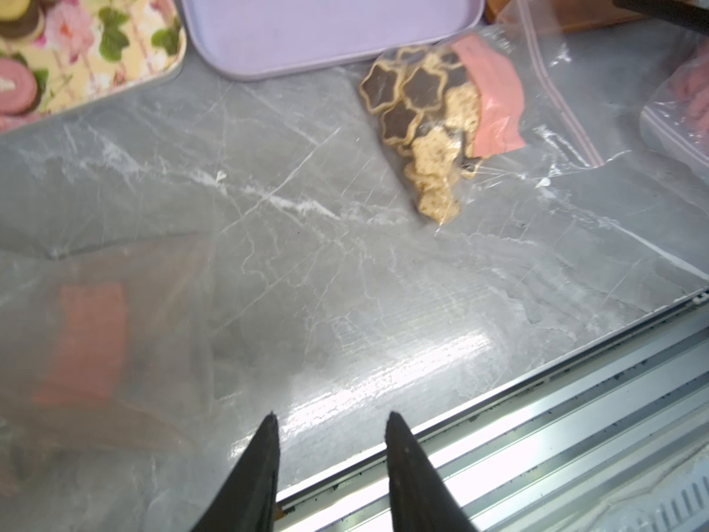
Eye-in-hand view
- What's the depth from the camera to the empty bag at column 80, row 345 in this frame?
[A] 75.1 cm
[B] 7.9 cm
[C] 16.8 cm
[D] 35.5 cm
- C
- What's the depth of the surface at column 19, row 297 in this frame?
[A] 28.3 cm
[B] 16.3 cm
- B
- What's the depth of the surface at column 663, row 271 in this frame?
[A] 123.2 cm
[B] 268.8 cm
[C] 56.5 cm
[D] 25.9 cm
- D
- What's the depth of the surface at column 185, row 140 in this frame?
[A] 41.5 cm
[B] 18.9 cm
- B
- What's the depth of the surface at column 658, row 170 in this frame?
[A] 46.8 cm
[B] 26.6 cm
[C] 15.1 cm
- B
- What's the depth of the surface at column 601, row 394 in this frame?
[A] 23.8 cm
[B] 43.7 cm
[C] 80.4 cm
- A
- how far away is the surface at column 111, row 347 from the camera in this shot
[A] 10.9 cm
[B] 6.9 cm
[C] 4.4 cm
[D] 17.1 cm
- D
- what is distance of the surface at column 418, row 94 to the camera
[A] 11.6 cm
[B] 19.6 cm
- B
